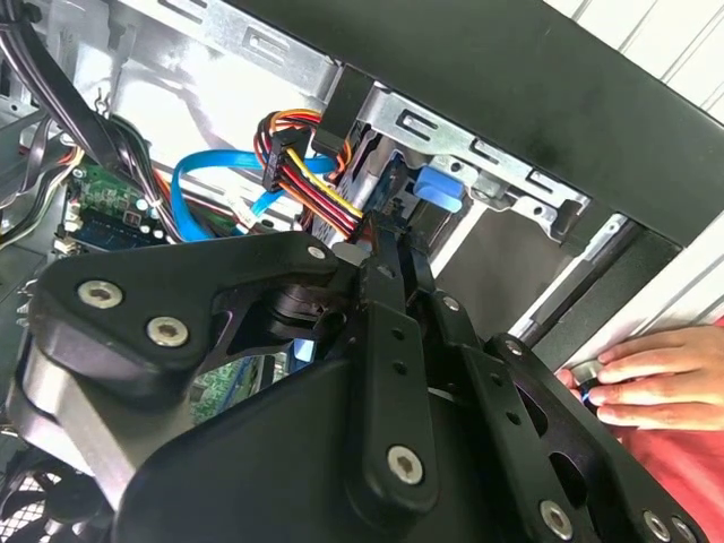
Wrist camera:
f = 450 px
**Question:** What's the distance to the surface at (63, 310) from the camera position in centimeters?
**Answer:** The range from the camera to the surface at (63, 310) is 6.4 centimetres.

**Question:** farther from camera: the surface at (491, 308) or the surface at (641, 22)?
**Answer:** Of the pair the surface at (491, 308) and the surface at (641, 22), the one farther out is the surface at (641, 22).

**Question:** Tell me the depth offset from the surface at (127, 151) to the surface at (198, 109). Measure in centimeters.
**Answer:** Relative to the camera, the surface at (198, 109) is deeper than the surface at (127, 151) by 7.0 centimetres.

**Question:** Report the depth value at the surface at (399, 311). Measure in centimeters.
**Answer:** Along the camera's viewing axis, the surface at (399, 311) is 10.6 centimetres out.

